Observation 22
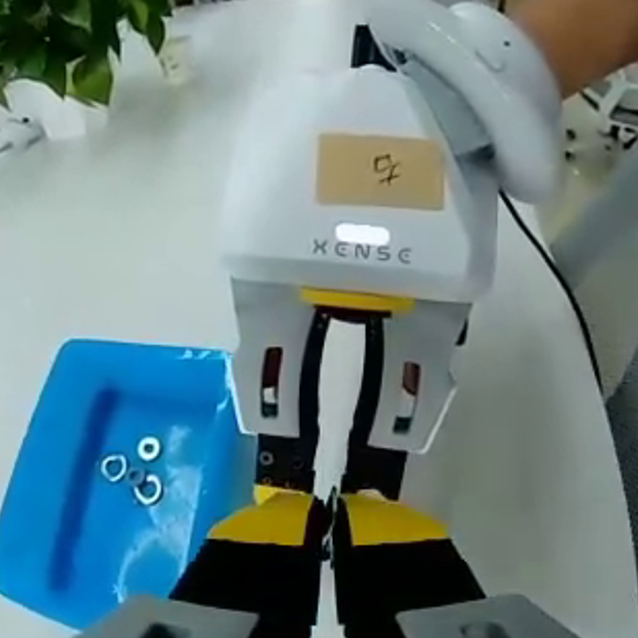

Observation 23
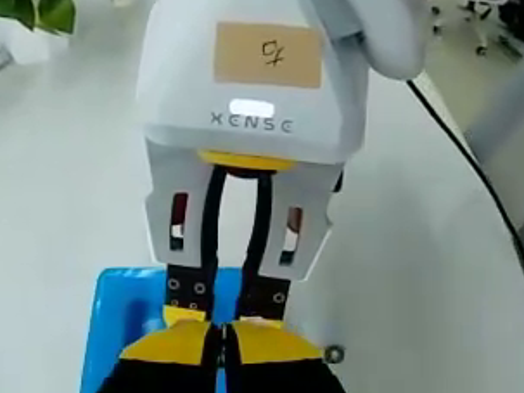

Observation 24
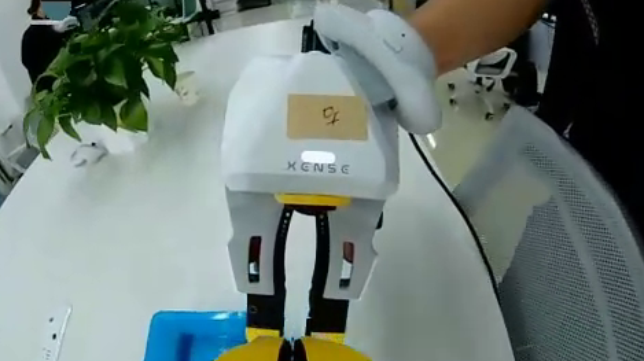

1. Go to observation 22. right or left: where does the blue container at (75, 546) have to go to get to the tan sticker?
Right.
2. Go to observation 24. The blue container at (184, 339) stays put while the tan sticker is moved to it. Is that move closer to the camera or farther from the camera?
Farther.
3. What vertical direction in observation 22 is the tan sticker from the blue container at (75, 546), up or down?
Up.
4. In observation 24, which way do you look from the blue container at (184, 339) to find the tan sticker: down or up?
Up.
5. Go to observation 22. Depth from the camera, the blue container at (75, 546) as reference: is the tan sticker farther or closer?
Closer.
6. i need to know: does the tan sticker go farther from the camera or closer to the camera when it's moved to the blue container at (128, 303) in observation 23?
Farther.
